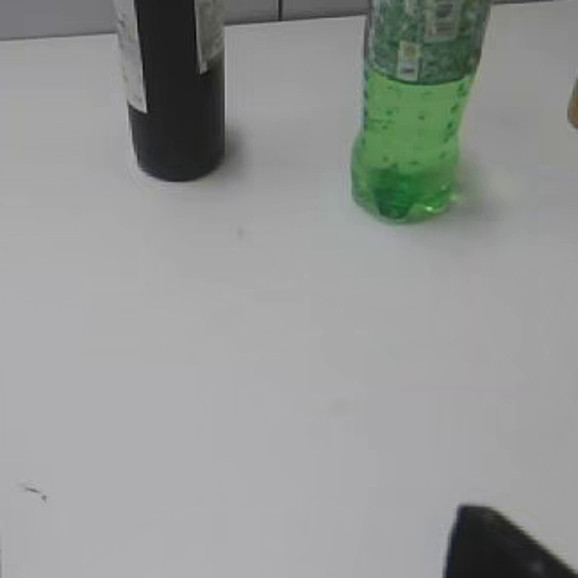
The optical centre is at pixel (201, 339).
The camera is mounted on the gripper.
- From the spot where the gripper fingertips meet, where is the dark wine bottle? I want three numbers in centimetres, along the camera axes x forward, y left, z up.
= 34.5, 2.0, 18.4
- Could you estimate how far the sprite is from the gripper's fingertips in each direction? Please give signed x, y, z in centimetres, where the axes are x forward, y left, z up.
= 30.1, -10.0, 16.1
